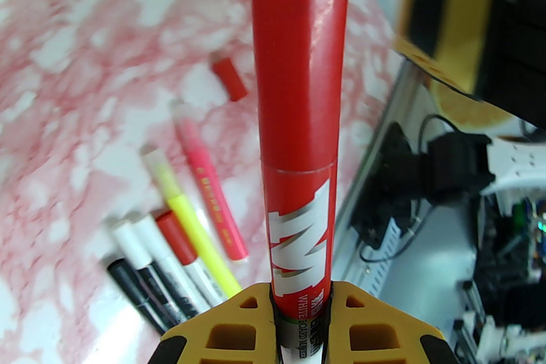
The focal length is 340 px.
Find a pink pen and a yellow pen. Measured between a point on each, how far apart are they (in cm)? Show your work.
Pink pen: pixel (209, 184), depth ≈ 24.5 cm
Yellow pen: pixel (189, 219), depth ≈ 22.5 cm
Gap in the image plane ≈ 2.5 cm
Depth gap = 24.5 - 22.5 = 2.0 cm
Straight-line distance = sqrt(gap in the image plane^2 + depth gap^2) = sqrt(2.5^2 + 2.0^2) = 3.2 cm
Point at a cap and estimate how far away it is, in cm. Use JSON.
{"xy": [300, 73], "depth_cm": 5.2}
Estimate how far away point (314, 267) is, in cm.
6.8
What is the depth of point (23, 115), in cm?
15.5
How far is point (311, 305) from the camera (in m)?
0.071
